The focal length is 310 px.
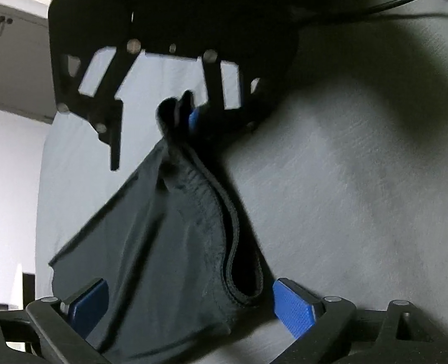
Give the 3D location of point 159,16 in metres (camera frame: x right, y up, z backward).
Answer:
(-0.025, 0.071, -0.117)

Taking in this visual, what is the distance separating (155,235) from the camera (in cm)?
24.1

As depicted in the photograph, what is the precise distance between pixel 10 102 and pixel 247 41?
301.8cm

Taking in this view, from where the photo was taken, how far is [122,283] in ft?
0.840

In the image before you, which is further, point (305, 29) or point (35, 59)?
point (35, 59)

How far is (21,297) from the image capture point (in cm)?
95.0

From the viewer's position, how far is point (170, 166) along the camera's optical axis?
23.6 cm

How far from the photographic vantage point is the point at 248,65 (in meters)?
0.142

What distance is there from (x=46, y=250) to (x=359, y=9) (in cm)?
60.9

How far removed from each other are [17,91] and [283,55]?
295.7 cm

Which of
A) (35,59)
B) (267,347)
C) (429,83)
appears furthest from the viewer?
(35,59)

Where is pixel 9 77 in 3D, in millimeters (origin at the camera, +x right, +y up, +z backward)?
(-1849, 977, -2185)

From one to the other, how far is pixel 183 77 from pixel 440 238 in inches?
9.75

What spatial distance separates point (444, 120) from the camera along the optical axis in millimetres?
109

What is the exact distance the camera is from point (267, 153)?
0.184 m

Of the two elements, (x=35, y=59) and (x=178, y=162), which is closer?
(x=178, y=162)

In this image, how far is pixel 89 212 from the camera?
37.9 centimetres

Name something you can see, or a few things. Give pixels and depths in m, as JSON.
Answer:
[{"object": "grey bed sheet", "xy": [379, 190], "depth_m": 0.129}]
